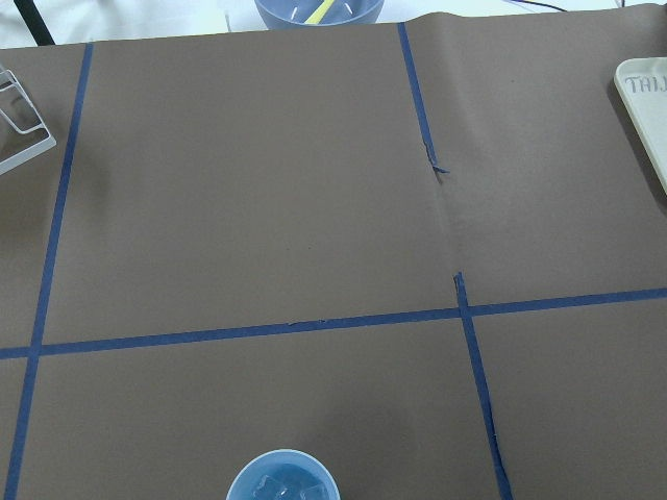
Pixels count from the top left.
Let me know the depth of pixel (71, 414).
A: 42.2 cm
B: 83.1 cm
A
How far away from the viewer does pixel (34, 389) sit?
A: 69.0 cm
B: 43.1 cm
B
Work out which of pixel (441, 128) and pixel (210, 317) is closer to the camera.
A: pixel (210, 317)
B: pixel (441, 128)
A
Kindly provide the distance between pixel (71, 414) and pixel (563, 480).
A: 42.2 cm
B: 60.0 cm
A
